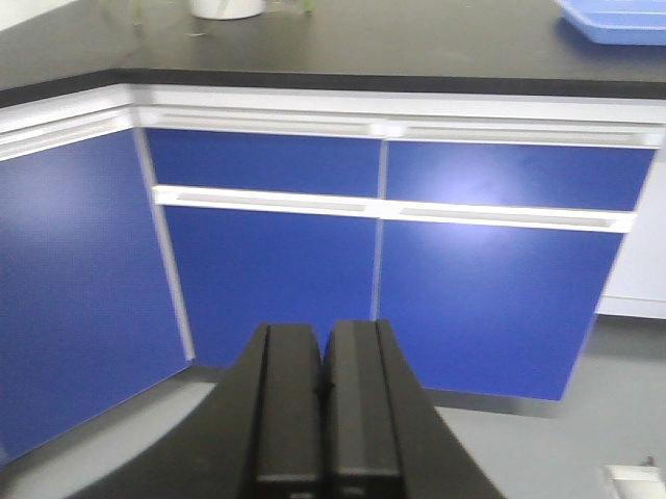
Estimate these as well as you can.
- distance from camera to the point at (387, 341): 109 mm.
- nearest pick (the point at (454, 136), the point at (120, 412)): The point at (454, 136).
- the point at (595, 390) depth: 1201 mm.
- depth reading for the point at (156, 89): 764 mm.
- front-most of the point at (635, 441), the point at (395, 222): The point at (395, 222).
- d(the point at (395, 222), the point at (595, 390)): 729 mm.
